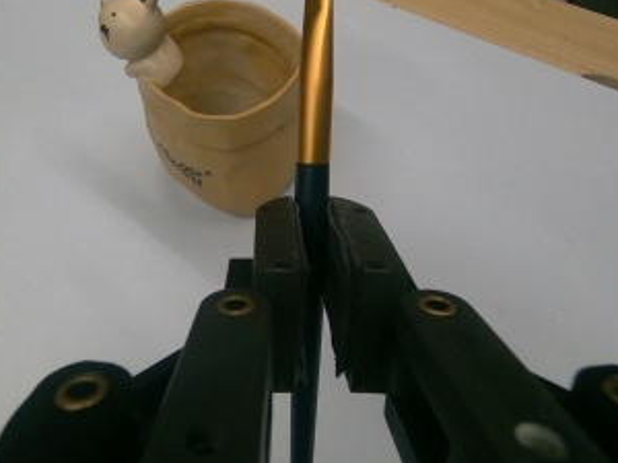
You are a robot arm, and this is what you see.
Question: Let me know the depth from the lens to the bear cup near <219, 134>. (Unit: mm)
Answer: 175mm

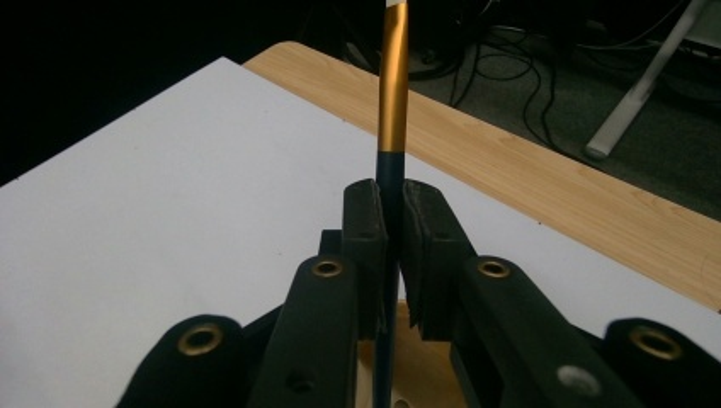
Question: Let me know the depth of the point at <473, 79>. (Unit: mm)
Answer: 1515mm

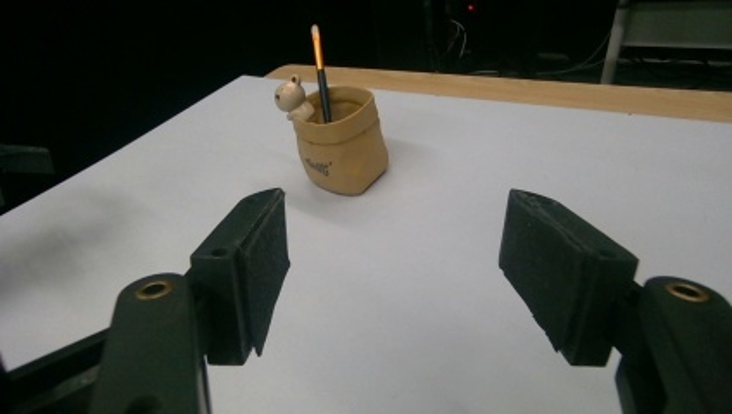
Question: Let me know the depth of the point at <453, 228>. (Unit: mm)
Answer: 291mm

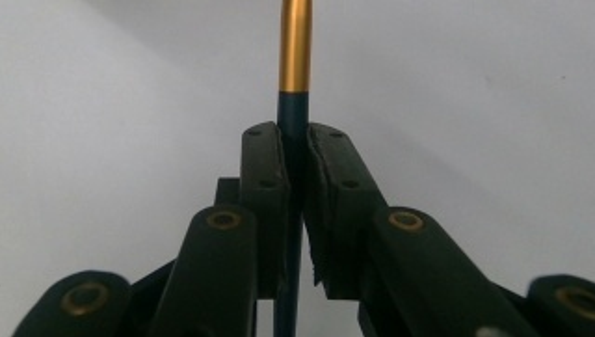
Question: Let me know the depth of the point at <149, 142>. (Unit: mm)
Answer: 163mm

